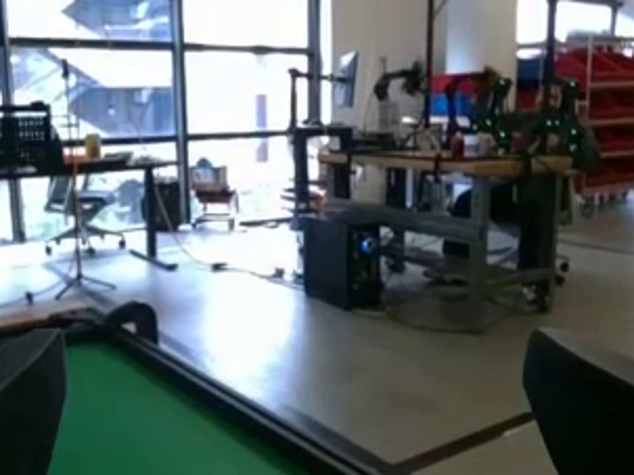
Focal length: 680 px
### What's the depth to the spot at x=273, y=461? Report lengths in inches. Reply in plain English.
The spot at x=273, y=461 is at a depth of 19.8 in.

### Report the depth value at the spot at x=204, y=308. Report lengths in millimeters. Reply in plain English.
The depth of the spot at x=204, y=308 is 3450 mm.

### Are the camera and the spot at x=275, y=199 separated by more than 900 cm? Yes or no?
No

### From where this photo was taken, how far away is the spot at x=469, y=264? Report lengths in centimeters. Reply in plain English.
The distance from the camera to the spot at x=469, y=264 is 334.0 cm.

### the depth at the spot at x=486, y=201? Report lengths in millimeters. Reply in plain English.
The range from the camera to the spot at x=486, y=201 is 3279 mm.

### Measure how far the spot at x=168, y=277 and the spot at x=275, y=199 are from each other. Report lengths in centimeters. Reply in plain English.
Measured in 3D, the distance from the spot at x=168, y=277 to the spot at x=275, y=199 is 137.2 cm.

